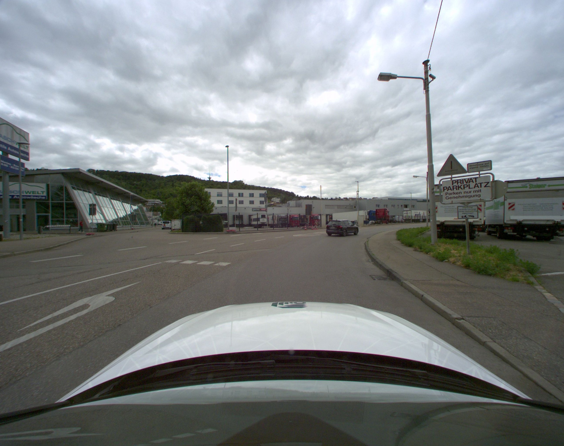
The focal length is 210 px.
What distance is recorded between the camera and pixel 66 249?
11.5m

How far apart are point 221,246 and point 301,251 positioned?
188 inches

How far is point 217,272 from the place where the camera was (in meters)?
6.26

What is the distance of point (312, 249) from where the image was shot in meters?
11.4

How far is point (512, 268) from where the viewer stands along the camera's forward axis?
5.30 metres

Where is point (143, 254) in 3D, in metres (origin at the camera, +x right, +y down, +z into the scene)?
(-6.31, 1.42, 9.35)

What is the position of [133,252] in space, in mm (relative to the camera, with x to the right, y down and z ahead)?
(-7176, 1422, 9920)

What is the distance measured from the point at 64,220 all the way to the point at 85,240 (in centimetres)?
2032

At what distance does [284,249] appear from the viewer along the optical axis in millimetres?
11140

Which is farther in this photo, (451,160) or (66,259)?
(66,259)

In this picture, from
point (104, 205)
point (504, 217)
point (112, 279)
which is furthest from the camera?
point (104, 205)

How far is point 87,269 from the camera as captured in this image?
6.71 meters

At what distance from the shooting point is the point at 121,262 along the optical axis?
777cm

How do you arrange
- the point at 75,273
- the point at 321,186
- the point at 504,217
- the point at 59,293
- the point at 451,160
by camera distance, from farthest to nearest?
1. the point at 321,186
2. the point at 504,217
3. the point at 451,160
4. the point at 75,273
5. the point at 59,293

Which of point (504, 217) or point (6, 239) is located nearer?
point (504, 217)

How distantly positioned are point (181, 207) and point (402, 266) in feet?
122

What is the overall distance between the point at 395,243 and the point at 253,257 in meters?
8.76

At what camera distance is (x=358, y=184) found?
4404 centimetres

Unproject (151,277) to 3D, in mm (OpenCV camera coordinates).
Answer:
(-3696, 1501, 5795)

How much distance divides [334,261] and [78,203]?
41888mm

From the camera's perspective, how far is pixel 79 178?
35282 mm

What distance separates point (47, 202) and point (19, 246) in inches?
1018

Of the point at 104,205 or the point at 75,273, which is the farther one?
the point at 104,205
